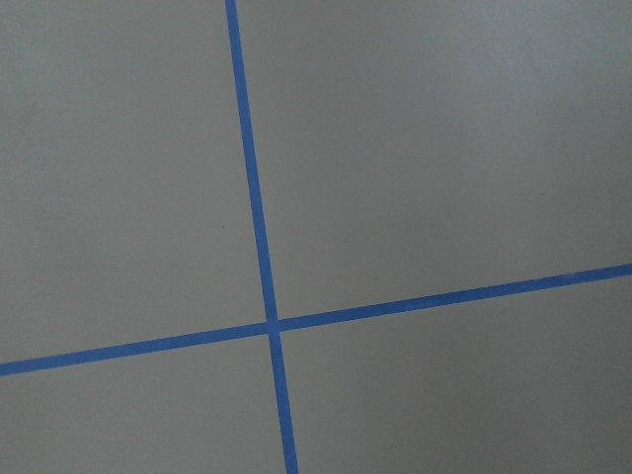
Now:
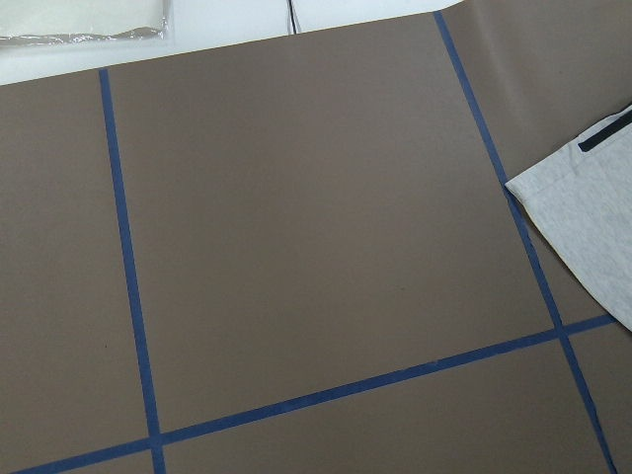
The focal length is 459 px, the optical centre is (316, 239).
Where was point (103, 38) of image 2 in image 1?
out of view
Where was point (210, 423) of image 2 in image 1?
[331, 313]
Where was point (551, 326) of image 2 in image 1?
out of view
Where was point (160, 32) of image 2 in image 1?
out of view
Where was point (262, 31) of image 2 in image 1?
out of view
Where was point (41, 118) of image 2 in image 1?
out of view
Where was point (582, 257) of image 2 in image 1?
out of view
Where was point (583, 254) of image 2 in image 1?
out of view
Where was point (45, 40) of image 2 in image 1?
out of view
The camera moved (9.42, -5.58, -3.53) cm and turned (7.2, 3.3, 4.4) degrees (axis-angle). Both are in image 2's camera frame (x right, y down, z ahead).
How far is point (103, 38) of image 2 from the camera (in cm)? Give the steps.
In image 1: out of view, so can't triangulate
Depth ≈ 59.4 cm
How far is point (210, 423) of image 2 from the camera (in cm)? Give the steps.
In image 1: (331, 313)
Lens distortion: small
Without the rotation = (331, 313) rotated by (-7.2, -3.3, -4.4) degrees = (313, 373)
Disparity in x = 313 - 210 = 103 px
Pixels from centre = 313 - 316 = -3 px
Depth = (focal length · move right - pixels from centre · move ahead) / disparity = (459 · 9.42 - (-3) · (-3.53)) / 103 = (4323.78 - 10.59) / 103 = 4313.19 / 103 = 41.9 cm
